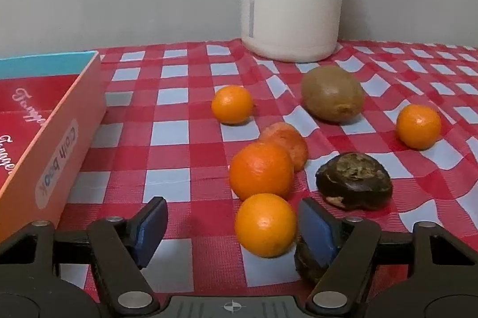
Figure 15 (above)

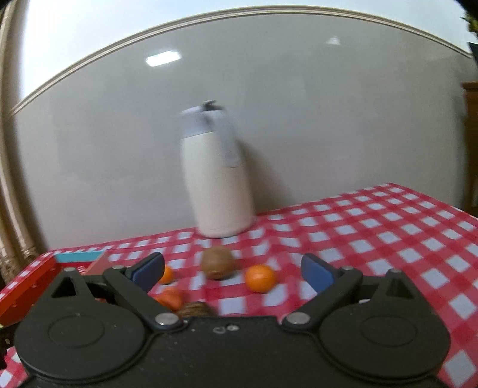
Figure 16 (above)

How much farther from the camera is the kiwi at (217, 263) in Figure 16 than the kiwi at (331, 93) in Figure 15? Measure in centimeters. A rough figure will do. 4 centimeters
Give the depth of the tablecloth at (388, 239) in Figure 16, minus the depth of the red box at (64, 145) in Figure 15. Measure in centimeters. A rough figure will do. 10 centimeters
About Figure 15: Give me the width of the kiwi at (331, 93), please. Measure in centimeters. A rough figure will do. around 6 centimeters
